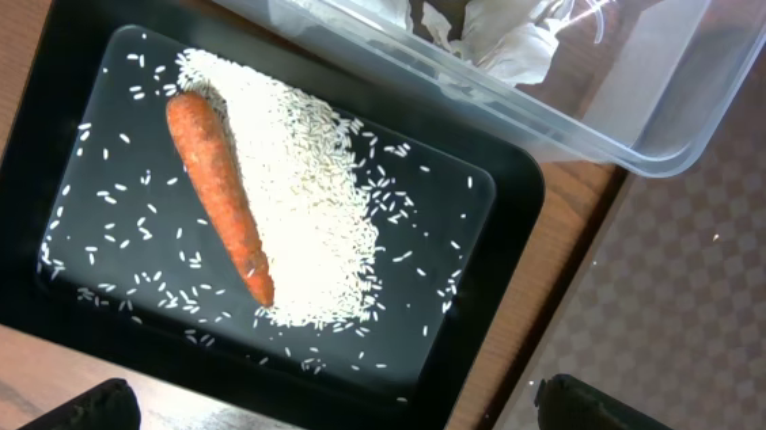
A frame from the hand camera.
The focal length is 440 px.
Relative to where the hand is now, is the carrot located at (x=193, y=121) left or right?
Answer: I'm going with left.
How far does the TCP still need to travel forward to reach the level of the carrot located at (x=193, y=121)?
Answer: Something like 169 mm.
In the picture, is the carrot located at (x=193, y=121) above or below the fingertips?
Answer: The carrot located at (x=193, y=121) appears above the fingertips in the picture.
